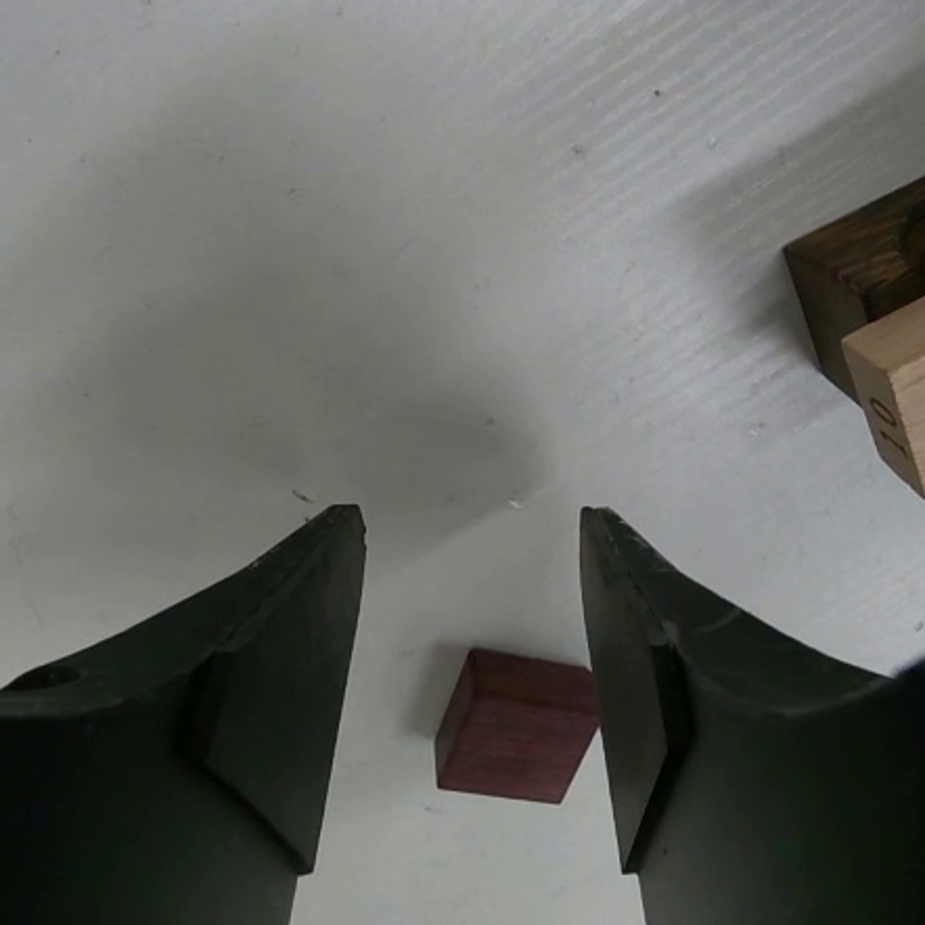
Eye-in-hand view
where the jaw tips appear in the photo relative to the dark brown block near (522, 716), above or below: above
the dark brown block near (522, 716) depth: 17 cm
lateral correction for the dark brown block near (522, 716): right
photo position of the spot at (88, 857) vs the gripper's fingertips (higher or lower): lower
